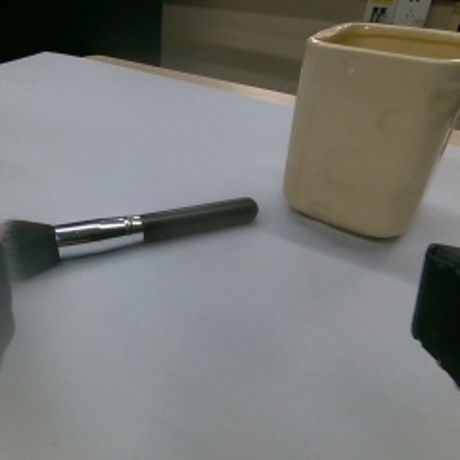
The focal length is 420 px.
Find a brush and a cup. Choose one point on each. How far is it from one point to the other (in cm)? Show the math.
Brush: pixel (37, 244), depth ~ 22.7 cm
Cup: pixel (384, 71), depth ~ 20.4 cm
Difference in the image plane ~ 19.7 cm
Depth difference = 22.7 - 20.4 = 2.3 cm
Distance = sqrt(difference in the image plane**2 + depth difference**2) = sqrt(19.7**2 + 2.3**2) = 19.8 cm
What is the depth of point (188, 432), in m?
0.16
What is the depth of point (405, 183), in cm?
22.6
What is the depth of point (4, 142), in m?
0.38
